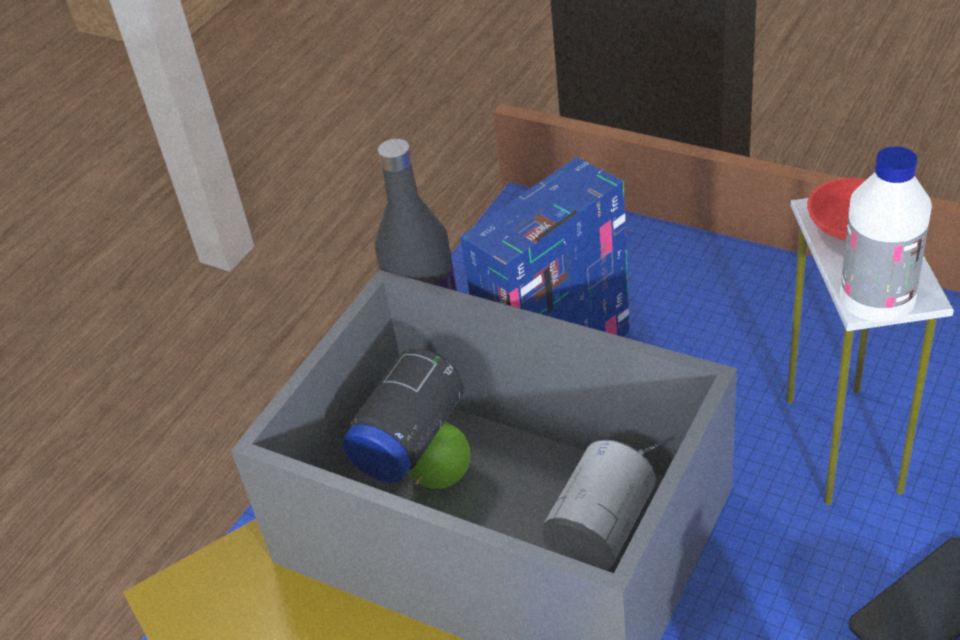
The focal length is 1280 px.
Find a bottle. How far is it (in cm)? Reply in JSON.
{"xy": [885, 239], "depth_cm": 99.2}
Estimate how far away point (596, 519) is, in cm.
116.4
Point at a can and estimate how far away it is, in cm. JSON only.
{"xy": [599, 504], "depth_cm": 117.4}
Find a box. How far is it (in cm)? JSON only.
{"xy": [557, 250], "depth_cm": 126.8}
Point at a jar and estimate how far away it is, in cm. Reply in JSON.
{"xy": [403, 415], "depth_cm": 119.6}
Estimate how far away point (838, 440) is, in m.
1.173
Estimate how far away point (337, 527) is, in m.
1.145
